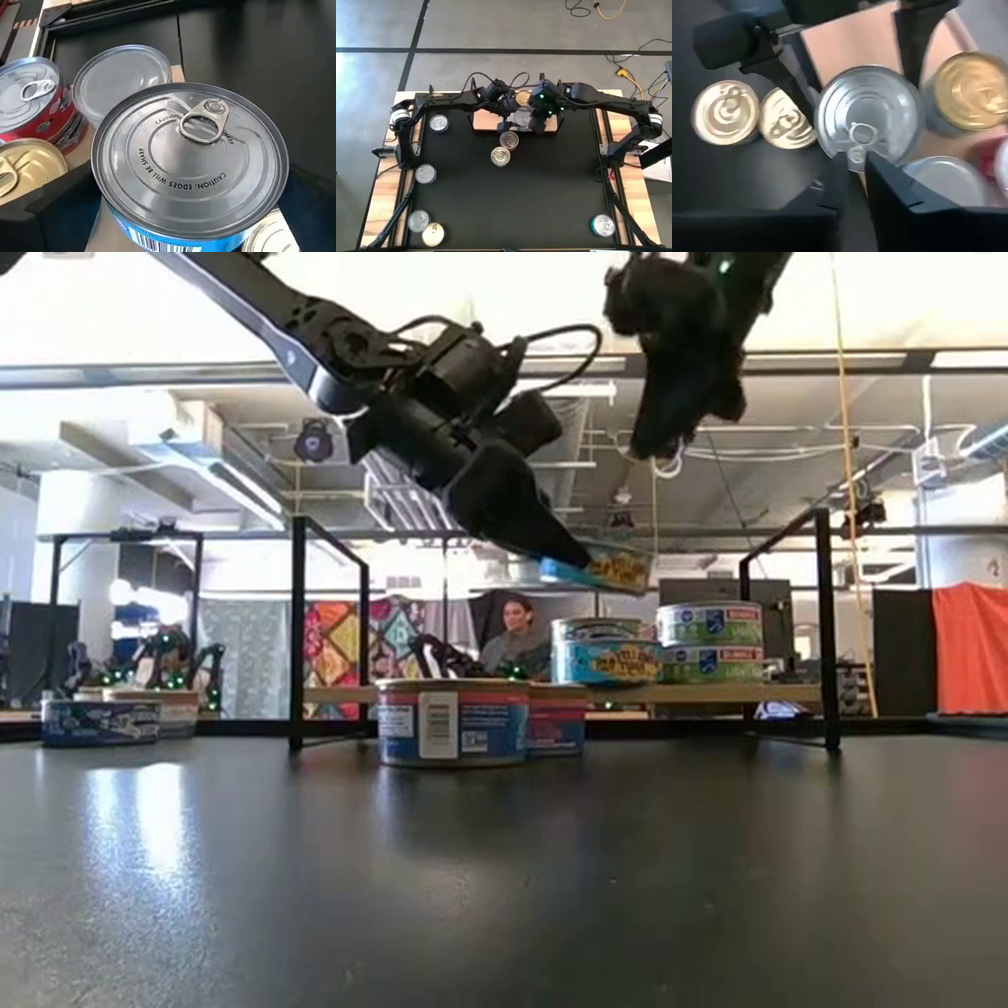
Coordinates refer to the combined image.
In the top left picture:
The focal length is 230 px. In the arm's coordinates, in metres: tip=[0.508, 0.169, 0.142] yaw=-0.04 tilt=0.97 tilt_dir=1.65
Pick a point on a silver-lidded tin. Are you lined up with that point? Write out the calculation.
Silver-lidded tin: at (191, 161)
Spot straight below the gripper: (188, 167)
Error right in the image ~ 0.003 m
Error up in the image ~ -0.006 m (measured in the arm's xy plane; from this camera angle, the point appears above the landing spot)
Image right, in the arm's axes = (cos(yaw), sin(yaw)) = (cos(-0.04), sin(-0.04)) = (0.999, -0.040)
Image up, in the arm's axes = (-sin(yaw), cos(yaw)) = (0.040, 0.999)
Move = error right * image right + error up * image up = 0.003 * (0.999, -0.040) + (-0.006) * (0.040, 0.999) = (0.003, -0.006) m
Goal = tip + move = (0.508, 0.169) + (0.003, -0.006) = (0.511, 0.163) m
Length of the move = sqrt(0.003**2 + (-0.006)**2) = 0.007 m
Lined up (within 0.02 m)? 0.007 < 0.02, so yes
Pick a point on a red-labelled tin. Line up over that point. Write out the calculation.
Red-labelled tin: at (15, 94)
Spot straight below the gripper: (188, 167)
Error right in the image ~ -0.155 m
Error up in the image ~ 0.095 m
Image right, in the arm's axes = (cos(yaw), sin(yaw)) = (cos(-0.04), sin(-0.04)) = (0.999, -0.040)
Image up, in the arm's axes = (-sin(yaw), cos(yaw)) = (0.040, 0.999)
Move = error right * image right + error up * image up = -0.155 * (0.999, -0.040) + 0.095 * (0.040, 0.999) = (-0.151, 0.101) m
Goal = tip + move = (0.508, 0.169) + (-0.151, 0.101) = (0.357, 0.270) m
Length of the move = sqrt((-0.151)**2 + 0.101**2) = 0.182 m
Lined up already (within 0.02 m)? 0.182 >= 0.02, so no
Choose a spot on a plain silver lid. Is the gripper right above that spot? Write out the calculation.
Plain silver lid: at (120, 73)
Spot straight below the gripper: (188, 167)
Error right in the image ~ -0.057 m
Error up in the image ~ 0.106 m
Image right, in the arm's axes = (cos(yaw), sin(yaw)) = (cos(-0.04), sin(-0.04)) = (0.999, -0.040)
Image up, in the arm's axes = (-sin(yaw), cos(yaw)) = (0.040, 0.999)
Move = error right * image right + error up * image up = -0.057 * (0.999, -0.040) + 0.106 * (0.040, 0.999) = (-0.053, 0.108) m
Goal = tip + move = (0.508, 0.169) + (-0.053, 0.108) = (0.455, 0.277) m
Length of the move = sqrt((-0.053)**2 + 0.108**2) = 0.120 m
Lined up (within 0.02 m)? 0.120 >= 0.02, so no
